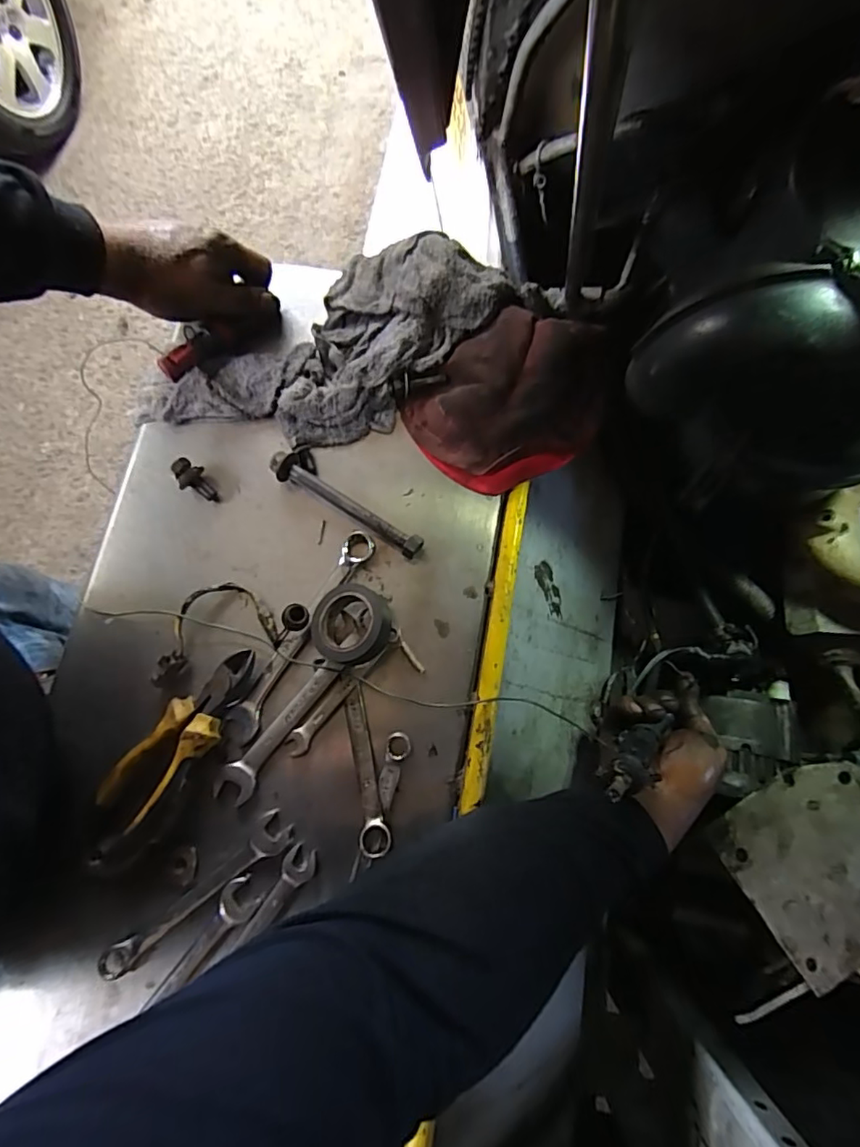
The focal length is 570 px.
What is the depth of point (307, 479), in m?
0.43
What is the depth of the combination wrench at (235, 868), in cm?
37.8
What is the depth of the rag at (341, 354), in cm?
46.6
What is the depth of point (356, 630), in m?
0.39
